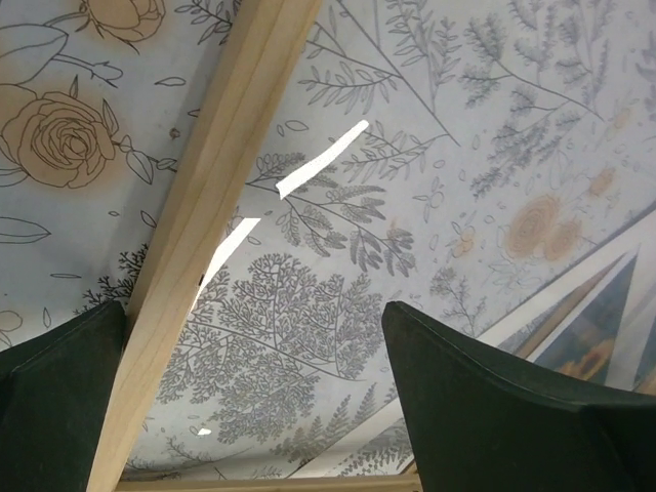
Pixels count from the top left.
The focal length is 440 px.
In the gripper's forward direction, the gap from the tips to the wooden frame bar at [275, 21] measures 51 millimetres.
Centering the tool tip on the wooden frame bar at [275, 21] calls for a sideways translation of 5 millimetres right.
